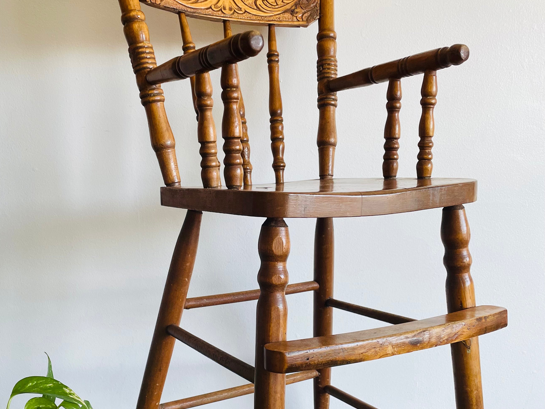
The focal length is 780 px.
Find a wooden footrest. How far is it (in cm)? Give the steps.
Location: (382, 340)
Opposite edges: (263, 362), (507, 316)
Size in pixels = √((507 − 263)² + (362 − 316)²) = 248 px
Actual size ≈ 27.4 cm
Distance = focal length × actual size ÷ size in pixels = 780 × 27.4 ÷ 248 = 86.2 cm
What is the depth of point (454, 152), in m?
1.33
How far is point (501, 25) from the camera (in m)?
1.29
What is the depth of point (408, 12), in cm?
129.0
